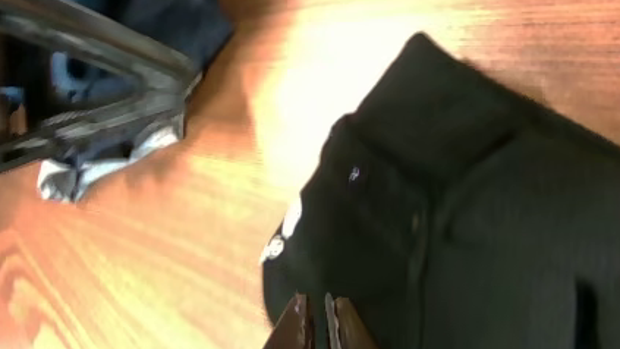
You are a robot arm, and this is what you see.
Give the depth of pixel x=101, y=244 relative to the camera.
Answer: Maybe 53.3 cm.
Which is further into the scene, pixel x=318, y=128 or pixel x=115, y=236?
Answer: Pixel x=115, y=236 is more distant.
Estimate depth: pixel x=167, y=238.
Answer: Pixel x=167, y=238 sits about 44.6 cm away.
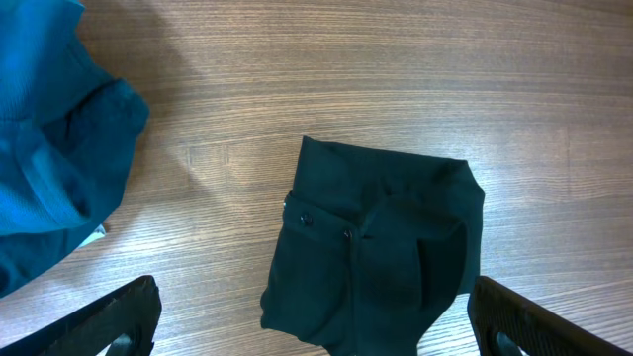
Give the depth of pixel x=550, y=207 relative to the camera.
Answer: Maybe 41.8 cm.
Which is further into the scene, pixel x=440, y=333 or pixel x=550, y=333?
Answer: Pixel x=440, y=333 is more distant.
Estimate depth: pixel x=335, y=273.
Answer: Pixel x=335, y=273 sits about 28.7 cm away.
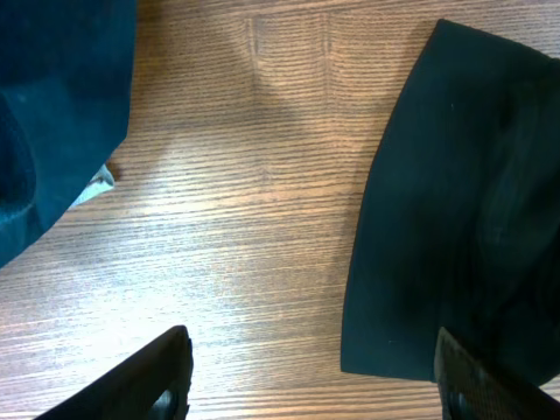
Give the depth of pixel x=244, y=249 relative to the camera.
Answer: Maybe 21.8 cm.
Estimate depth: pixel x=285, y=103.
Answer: Pixel x=285, y=103 sits about 19.4 cm away.
